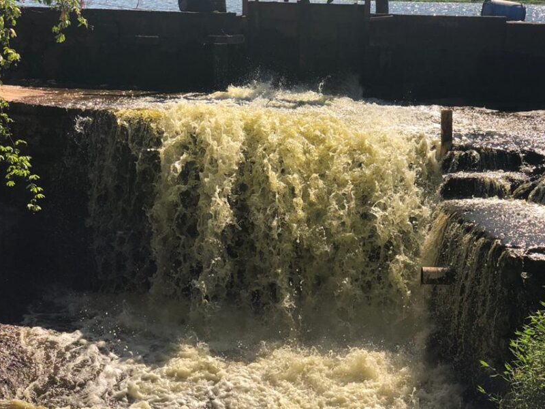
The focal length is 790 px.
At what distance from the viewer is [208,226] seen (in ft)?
32.1

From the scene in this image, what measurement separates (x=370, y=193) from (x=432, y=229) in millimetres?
945

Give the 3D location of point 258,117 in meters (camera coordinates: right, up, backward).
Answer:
(-0.18, 1.14, -10.39)

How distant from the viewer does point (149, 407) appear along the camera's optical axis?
791cm

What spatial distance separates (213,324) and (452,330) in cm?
287

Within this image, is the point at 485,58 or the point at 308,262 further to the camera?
the point at 485,58

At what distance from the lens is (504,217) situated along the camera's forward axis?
27.7 ft

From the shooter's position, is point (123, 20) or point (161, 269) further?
point (123, 20)

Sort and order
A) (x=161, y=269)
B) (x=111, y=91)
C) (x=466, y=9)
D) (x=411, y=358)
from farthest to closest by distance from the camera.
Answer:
(x=466, y=9) > (x=111, y=91) > (x=161, y=269) > (x=411, y=358)

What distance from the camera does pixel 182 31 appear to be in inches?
657

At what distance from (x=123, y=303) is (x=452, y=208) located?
4.37m

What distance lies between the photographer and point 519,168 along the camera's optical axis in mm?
10159

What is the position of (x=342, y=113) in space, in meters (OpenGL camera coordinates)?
(1.15, 1.50, -13.14)

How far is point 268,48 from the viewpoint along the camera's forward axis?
55.0 ft

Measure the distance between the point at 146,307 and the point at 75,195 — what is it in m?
2.21

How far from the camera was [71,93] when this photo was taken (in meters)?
14.2

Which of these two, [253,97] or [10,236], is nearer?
[10,236]

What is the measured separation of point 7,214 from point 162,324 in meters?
3.23

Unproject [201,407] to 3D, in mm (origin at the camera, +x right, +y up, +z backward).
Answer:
(-700, -2013, -7892)

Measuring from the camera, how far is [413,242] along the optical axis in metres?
9.60

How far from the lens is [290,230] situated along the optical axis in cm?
976

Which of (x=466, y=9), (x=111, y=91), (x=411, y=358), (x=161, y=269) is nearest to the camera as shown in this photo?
(x=411, y=358)

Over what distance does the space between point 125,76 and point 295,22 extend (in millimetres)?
3699
